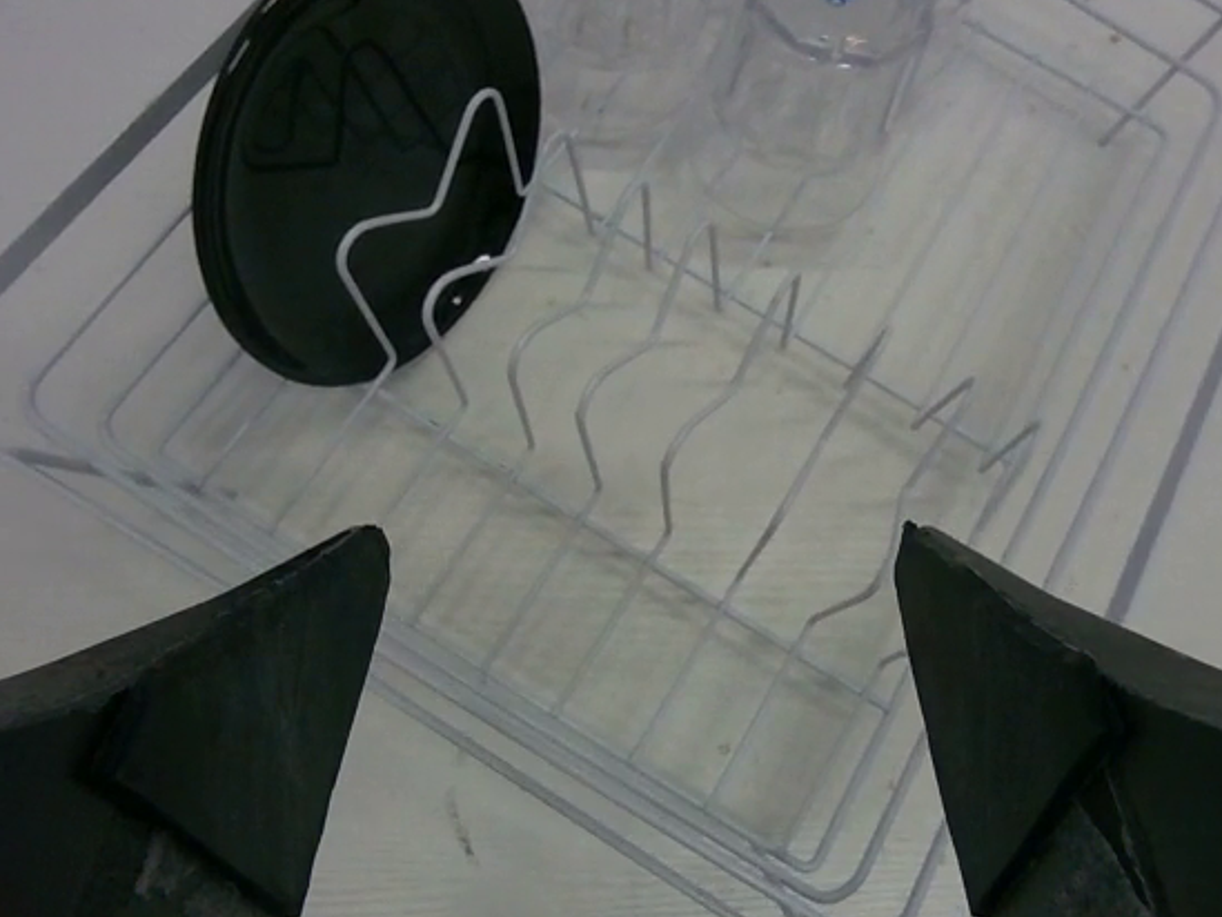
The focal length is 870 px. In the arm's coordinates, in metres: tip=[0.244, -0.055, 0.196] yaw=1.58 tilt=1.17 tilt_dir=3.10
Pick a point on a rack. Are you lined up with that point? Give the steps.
Rack: at (646, 481)
Going straight down, the gripper lands at: (593, 675)
Gap right in the picture ≈ 0.019 m
Gap up in the picture ≈ 0.075 m
Picture right, in the arm's axes = (cos(yaw), sin(yaw)) = (cos(1.58), sin(1.58)) = (-0.009, 1.000)
Picture up, in the arm's axes = (-sin(yaw), cos(yaw)) = (-1.000, -0.009)
Move = gap right × picture right + gap up × picture up = 0.019 × (-0.009, 1.000) + 0.075 × (-1.000, -0.009) = (-0.075, 0.018) m
Goal = tip + move = (0.244, -0.055) + (-0.075, 0.018) = (0.169, -0.037) m
Distance to move = √((-0.075)² + 0.018²) = 0.077 m
Lined up (within 0.02 m)? 0.077 ≥ 0.02, so no
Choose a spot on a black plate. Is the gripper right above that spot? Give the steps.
Black plate: at (348, 81)
Going straight down, the gripper lands at: (593, 675)
Gap right in the picture ≈ -0.083 m
Gap up in the picture ≈ 0.164 m
Picture right, in the arm's axes = (cos(yaw), sin(yaw)) = (cos(1.58), sin(1.58)) = (-0.009, 1.000)
Picture up, in the arm's axes = (-sin(yaw), cos(yaw)) = (-1.000, -0.009)
Move = gap right × picture right + gap up × picture up = -0.083 × (-0.009, 1.000) + 0.164 × (-1.000, -0.009) = (-0.163, -0.084) m
Goal = tip + move = (0.244, -0.055) + (-0.163, -0.084) = (0.081, -0.139) m
Distance to move = √((-0.163)² + (-0.084)²) = 0.183 m
Lined up (within 0.02 m)? 0.183 ≥ 0.02, so no
